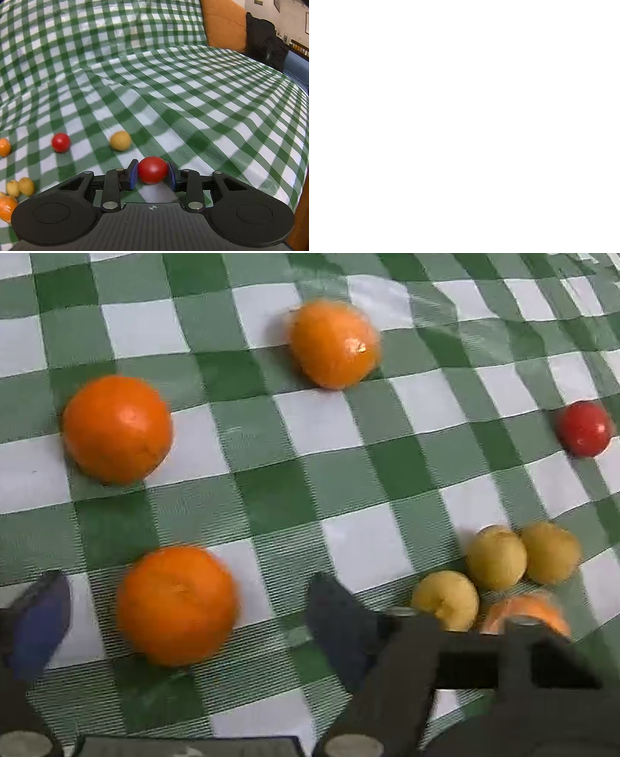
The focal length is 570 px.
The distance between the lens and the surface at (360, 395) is 24 cm.
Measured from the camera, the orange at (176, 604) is 16 cm away.
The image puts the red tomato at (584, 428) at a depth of 27 cm.
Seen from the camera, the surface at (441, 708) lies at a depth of 19 cm.
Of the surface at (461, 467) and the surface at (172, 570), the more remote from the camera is the surface at (461, 467).
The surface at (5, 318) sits 20 cm from the camera.
